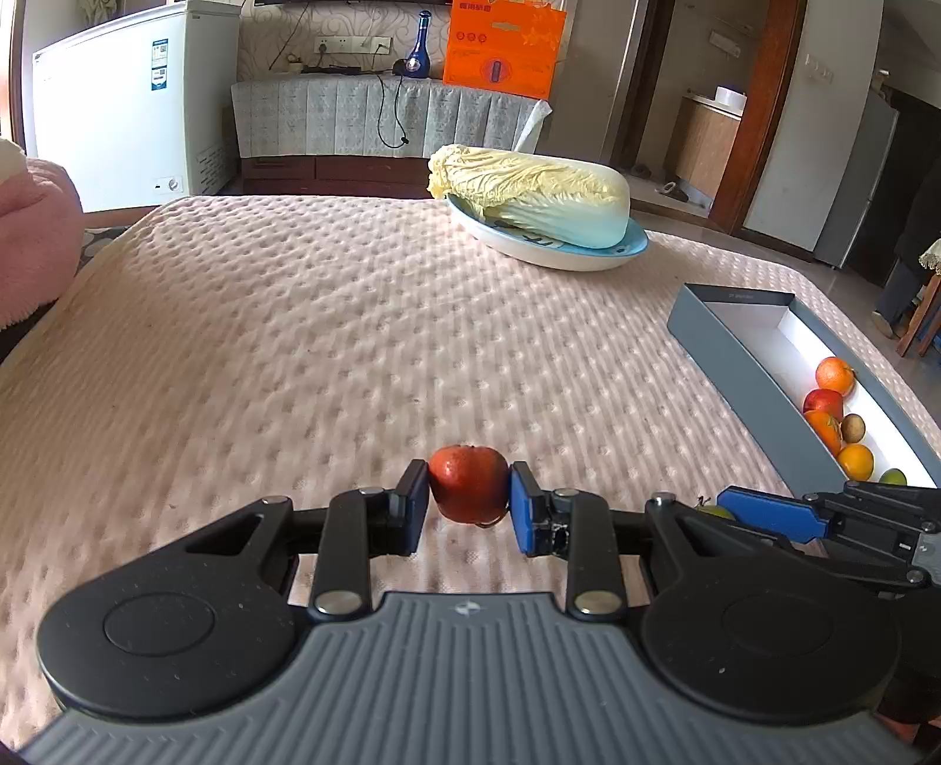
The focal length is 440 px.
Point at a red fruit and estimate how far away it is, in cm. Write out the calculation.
Location: (469, 476)
Edge pixels: (469, 445), (469, 523)
Apparent size = 523 − 445 = 78 px
True size ≈ 2.7 cm
Distance from the camera = focal length × true size ÷ apparent size = 440 × 2.7 ÷ 78 = 15.2 cm
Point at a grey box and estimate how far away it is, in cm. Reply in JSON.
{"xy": [727, 349], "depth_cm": 26.9}
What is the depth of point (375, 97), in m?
1.38
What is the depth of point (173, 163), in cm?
121.5
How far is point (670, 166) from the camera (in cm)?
309.5
